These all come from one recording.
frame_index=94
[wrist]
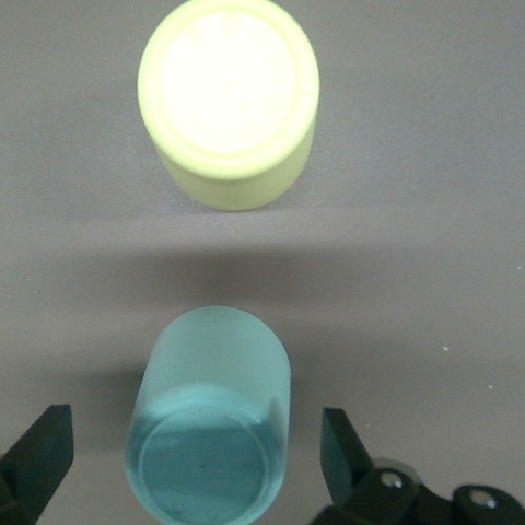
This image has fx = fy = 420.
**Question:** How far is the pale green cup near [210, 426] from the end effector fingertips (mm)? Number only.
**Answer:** 26

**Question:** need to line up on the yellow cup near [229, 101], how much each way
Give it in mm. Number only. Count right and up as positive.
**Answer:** (+11, +112)

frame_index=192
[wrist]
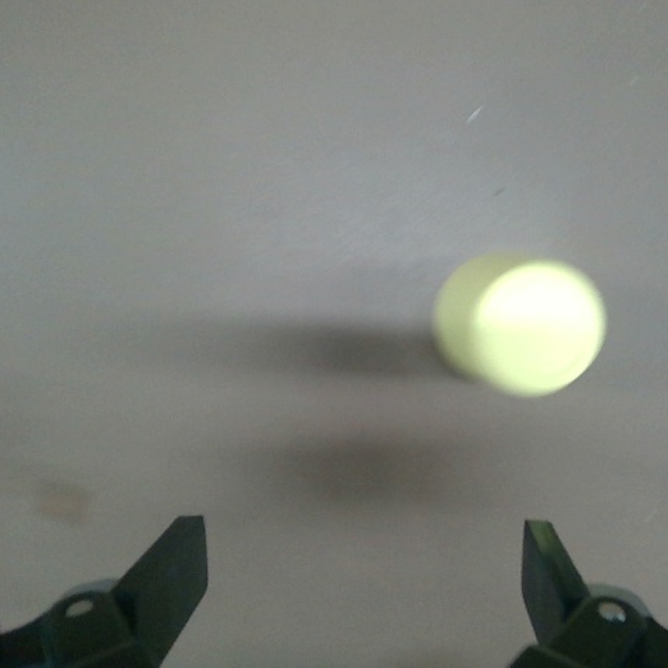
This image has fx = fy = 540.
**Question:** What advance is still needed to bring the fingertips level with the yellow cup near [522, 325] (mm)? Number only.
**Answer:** 69

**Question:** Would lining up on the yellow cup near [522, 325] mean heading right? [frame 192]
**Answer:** yes

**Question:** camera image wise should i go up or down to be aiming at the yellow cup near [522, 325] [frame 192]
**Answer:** up

